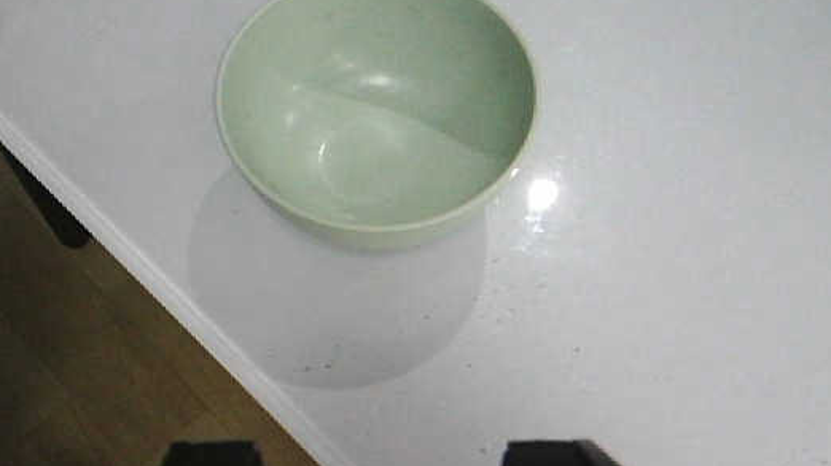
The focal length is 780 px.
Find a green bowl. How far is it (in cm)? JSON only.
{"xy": [378, 86], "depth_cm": 37.4}
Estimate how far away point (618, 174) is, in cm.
37.6
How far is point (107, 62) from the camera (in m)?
0.404
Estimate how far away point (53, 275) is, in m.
1.197
